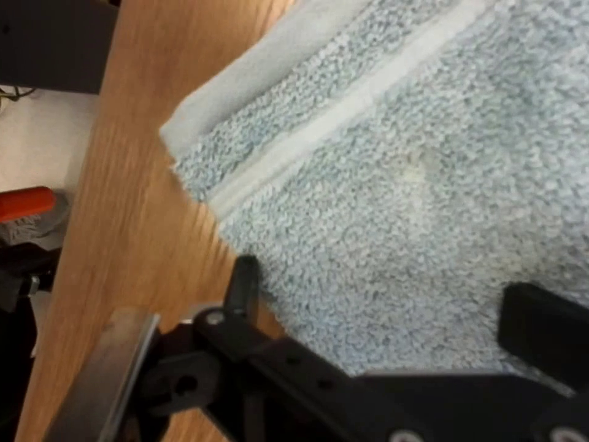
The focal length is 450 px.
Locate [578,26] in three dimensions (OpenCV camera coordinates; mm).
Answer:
(82, -56, 127)

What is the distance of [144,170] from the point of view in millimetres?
180

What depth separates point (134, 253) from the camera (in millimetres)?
188

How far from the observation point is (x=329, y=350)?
0.165m

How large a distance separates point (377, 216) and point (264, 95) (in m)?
0.057

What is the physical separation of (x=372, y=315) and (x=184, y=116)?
0.099 meters

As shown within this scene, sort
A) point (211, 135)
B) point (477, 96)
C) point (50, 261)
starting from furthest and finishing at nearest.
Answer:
point (50, 261) > point (211, 135) > point (477, 96)

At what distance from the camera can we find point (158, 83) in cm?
17.1

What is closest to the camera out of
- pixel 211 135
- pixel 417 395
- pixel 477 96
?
pixel 417 395

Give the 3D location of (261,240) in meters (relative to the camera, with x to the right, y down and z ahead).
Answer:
(-0.012, 0.007, 0.165)

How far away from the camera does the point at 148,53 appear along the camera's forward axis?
0.170 m

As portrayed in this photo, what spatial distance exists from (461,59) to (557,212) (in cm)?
5.6

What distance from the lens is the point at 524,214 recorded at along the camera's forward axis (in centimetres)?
13.8

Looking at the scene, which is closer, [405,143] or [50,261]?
[405,143]

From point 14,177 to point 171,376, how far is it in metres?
1.112

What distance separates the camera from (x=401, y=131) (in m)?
0.146

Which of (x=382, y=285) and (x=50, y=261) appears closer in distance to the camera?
(x=382, y=285)

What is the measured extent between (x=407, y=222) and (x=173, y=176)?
90mm

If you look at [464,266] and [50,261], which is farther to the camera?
[50,261]

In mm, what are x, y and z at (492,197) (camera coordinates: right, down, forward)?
(63, -7, 141)

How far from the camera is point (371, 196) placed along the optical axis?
0.152 metres

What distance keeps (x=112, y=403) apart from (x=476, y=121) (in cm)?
12.4

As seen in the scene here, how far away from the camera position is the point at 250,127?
0.159 m
